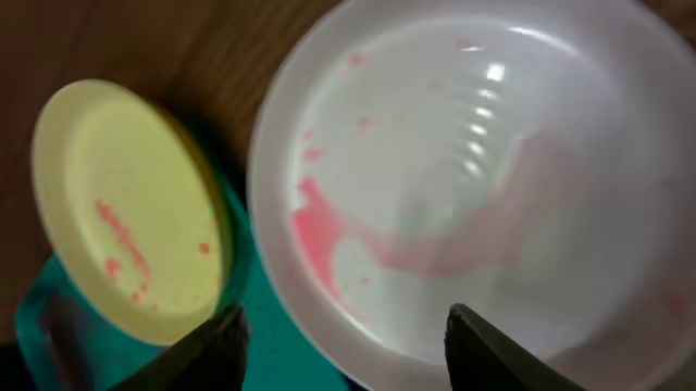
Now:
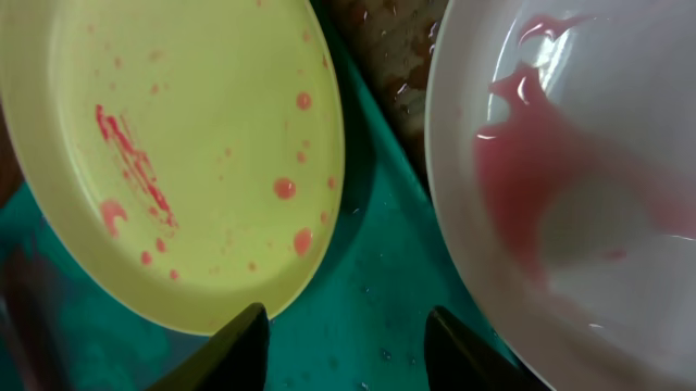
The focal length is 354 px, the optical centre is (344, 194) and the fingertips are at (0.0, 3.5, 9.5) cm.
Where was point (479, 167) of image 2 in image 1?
[297, 231]
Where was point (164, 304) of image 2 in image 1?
[149, 328]
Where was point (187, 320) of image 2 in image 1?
[166, 336]
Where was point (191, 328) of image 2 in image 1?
[164, 343]
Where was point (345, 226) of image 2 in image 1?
[241, 267]
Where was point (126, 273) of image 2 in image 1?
[125, 307]
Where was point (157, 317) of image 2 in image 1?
[144, 337]
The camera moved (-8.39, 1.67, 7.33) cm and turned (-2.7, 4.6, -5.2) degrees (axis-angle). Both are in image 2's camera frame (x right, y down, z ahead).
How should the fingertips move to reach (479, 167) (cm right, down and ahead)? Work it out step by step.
In image 1: (297, 231)
Lens distortion: small
Without the rotation = (297, 231) rotated by (2.7, -4.6, 5.2) degrees = (266, 209)
Shift in x = 266 - 479 = -213 px
Pixels from centre = 266 - 344 = -78 px
Depth = (focal length * move right - pixels from centre * move ahead) / shift = (354 * (-8.39) - (-78) * 7.33) / (-213) = (-2970.06 - (-571.74)) / (-213) = -2398.32 / (-213) = 11.3 cm
Right of the camera = (x - centre x) * depth / focal length = (479 - 344) * 11.3 / 354 = 4.3 cm
Down from the camera = (y - centre y) * depth / focal length = (167 - 194) * 11.3 / 354 = -0.9 cm
Offset = (right, down, depth) - fingertips = (4.3, -0.9, 11.3) - (0.0, 3.5, 9.5) = (4.3, -4.4, 1.8) cm
Is that point where the fingertips would close? no
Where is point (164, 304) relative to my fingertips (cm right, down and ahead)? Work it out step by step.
In image 1: (149, 328)
Lens distortion: small
Without the rotation = (149, 328) rotated by (2.7, -4.6, 5.2) degrees = (102, 295)
Shift in x = 102 - 164 = -62 px
Pixels from centre = 102 - 344 = -242 px
Depth = (focal length * move right - pixels from centre * move ahead) / shift = (354 * (-8.39) - (-242) * 7.33) / (-62) = (-2970.06 - (-1773.86)) / (-62) = -1196.2 / (-62) = 19.3 cm
Right of the camera: about -9.9 cm
Down from the camera: about 6.1 cm
Offset = (right, down, depth) - fingertips = (-9.9, 6.1, 19.3) - (0.0, 3.5, 9.5) = (-9.9, 2.6, 9.8) cm
Is that point where the fingertips would close? no
